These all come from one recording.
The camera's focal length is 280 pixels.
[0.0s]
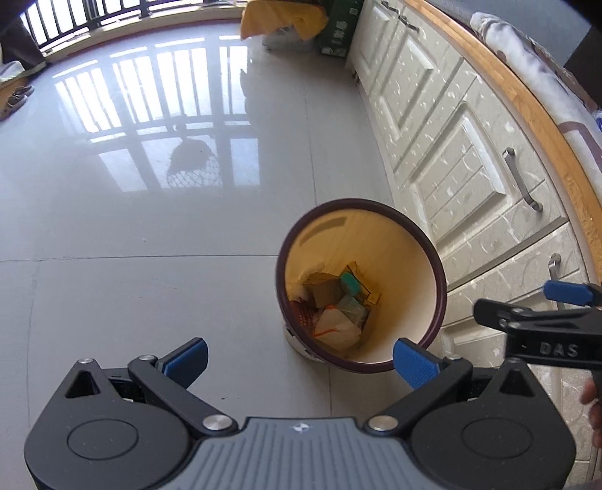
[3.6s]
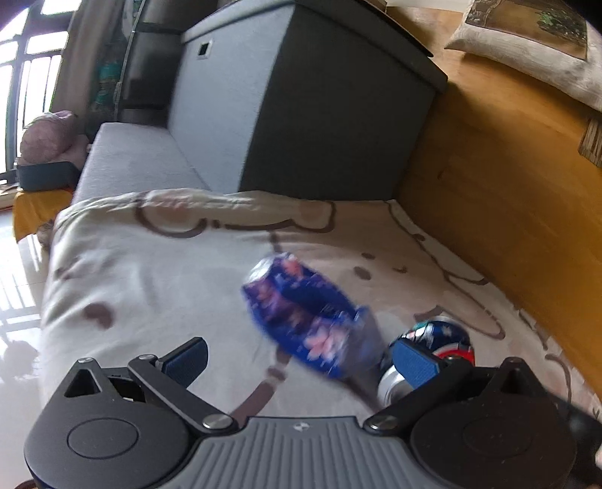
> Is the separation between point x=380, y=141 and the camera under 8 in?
no
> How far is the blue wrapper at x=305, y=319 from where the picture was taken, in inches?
approximately 8.6 in
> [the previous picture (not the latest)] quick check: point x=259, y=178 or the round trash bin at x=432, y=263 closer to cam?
the round trash bin at x=432, y=263
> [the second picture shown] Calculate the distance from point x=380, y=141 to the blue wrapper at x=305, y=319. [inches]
approximately 14.7 in
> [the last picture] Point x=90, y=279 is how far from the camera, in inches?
approximately 7.5 in
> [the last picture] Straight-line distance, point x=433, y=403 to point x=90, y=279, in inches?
approximately 9.9 in
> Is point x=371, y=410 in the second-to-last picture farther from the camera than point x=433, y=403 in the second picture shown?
yes
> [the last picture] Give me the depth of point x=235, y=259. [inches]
approximately 11.4 in
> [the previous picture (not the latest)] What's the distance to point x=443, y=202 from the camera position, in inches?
approximately 19.0 in
